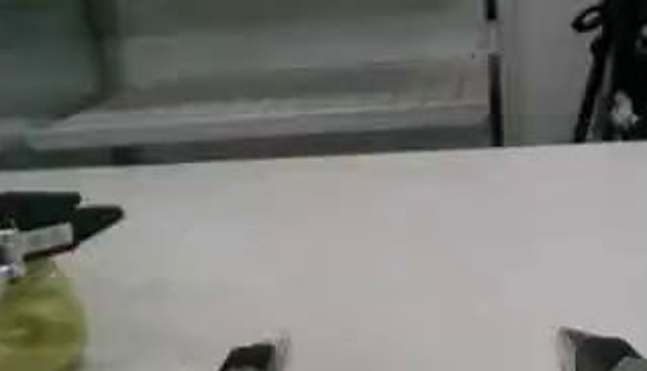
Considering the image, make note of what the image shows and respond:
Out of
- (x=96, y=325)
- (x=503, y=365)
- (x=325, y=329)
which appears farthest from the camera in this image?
(x=96, y=325)

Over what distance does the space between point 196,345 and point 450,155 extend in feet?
1.21

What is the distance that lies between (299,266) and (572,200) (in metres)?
0.23

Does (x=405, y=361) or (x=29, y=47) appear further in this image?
(x=29, y=47)

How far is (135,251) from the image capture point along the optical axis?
584mm

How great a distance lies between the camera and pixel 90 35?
163.9 cm

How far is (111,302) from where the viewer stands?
498 millimetres

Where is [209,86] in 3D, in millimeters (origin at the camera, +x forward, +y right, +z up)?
(1540, -244, 216)

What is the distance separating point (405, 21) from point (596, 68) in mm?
428

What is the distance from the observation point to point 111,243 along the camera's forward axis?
60.8 cm

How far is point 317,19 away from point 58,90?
22.49 inches

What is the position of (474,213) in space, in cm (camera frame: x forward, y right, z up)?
(54.5, 12.5, -2.3)

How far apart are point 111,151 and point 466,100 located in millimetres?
887

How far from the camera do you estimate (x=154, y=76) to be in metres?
1.69

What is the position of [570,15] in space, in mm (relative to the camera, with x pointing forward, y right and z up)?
(1424, 538, 371)

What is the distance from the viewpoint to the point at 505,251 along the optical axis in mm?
473

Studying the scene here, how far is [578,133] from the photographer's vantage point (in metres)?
1.40

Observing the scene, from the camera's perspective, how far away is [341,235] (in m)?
0.54

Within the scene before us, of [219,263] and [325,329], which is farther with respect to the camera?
[219,263]

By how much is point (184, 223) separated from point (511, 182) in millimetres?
297

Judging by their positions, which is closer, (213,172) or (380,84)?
(213,172)

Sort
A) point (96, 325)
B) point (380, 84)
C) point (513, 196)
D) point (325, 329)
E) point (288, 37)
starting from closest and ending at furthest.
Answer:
point (325, 329)
point (96, 325)
point (513, 196)
point (380, 84)
point (288, 37)

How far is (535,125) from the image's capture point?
1519 mm
